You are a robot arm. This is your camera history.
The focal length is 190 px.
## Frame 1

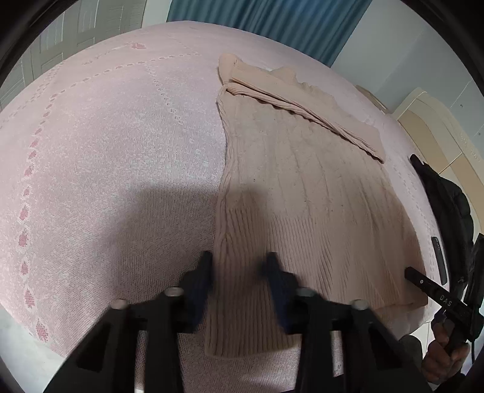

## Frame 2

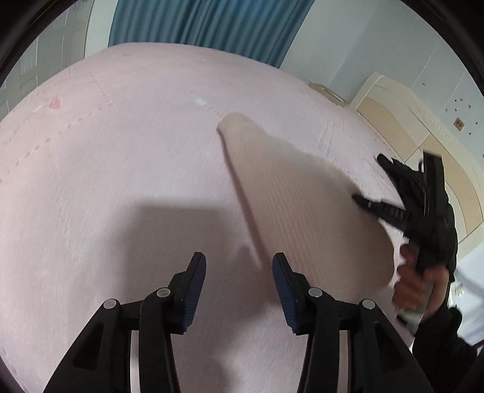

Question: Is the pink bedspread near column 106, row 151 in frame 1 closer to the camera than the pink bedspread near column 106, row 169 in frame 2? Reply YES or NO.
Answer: YES

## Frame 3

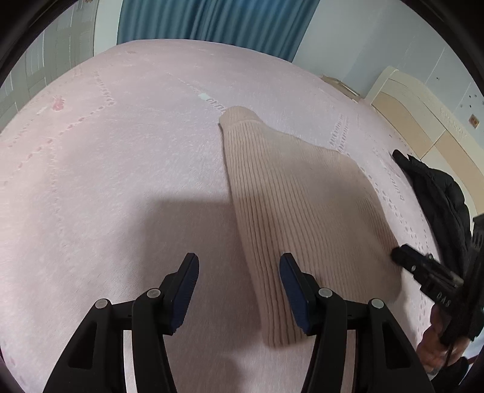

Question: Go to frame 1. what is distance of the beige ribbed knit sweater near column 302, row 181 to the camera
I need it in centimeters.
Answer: 18.3 cm

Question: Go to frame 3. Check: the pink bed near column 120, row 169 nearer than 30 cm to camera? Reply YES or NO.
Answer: YES

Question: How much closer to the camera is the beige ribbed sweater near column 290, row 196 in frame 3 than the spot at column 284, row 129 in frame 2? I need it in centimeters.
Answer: 23.5 cm

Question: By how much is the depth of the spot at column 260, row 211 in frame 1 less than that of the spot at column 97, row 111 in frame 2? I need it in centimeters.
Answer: 9.2 cm

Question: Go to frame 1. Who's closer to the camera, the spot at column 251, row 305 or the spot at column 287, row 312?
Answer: The spot at column 287, row 312

